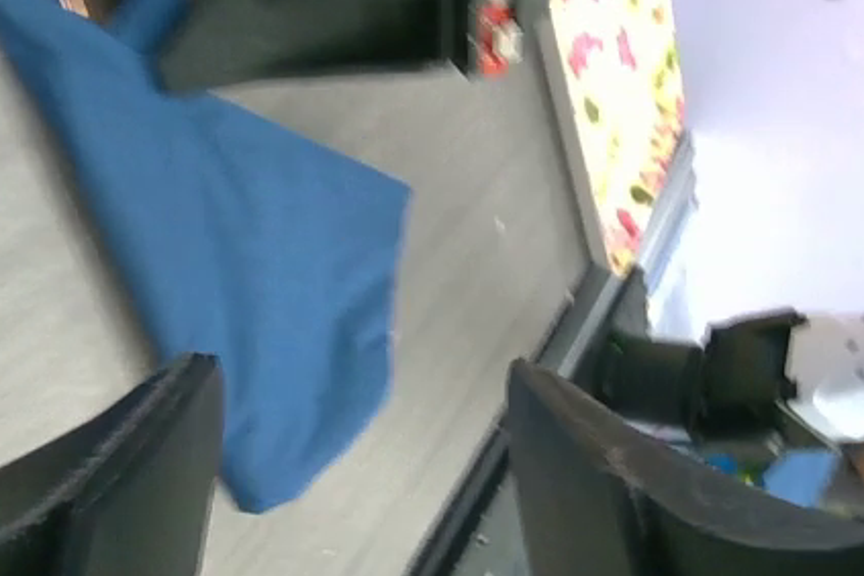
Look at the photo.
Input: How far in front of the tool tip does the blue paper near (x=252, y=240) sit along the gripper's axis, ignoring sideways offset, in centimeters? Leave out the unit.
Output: 9.0
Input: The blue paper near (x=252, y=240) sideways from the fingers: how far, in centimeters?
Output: 3.6 to the left
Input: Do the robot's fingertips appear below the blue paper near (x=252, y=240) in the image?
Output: yes
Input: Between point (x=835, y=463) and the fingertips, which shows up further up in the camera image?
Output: the fingertips
